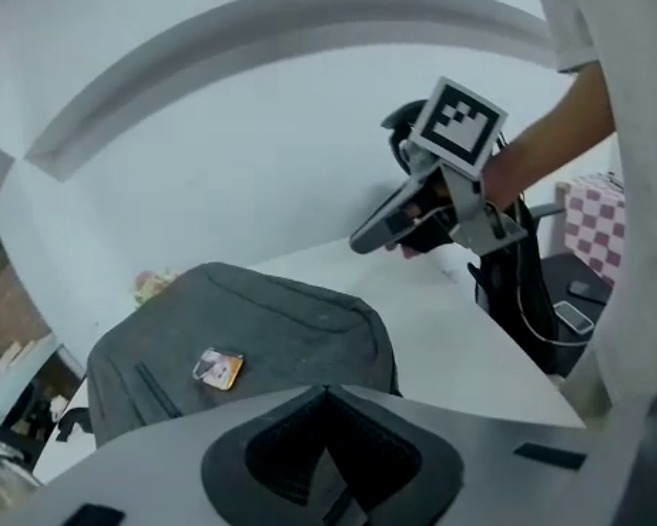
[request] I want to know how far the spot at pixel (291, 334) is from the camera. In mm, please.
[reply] 239 millimeters
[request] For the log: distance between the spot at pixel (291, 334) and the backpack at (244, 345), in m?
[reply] 0.064 meters
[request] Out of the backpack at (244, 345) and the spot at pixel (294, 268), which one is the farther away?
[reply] the spot at pixel (294, 268)
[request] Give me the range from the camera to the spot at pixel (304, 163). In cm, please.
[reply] 67.6 centimeters
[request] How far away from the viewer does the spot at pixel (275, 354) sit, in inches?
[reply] 8.9 inches
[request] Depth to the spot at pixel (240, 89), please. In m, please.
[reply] 0.548 meters
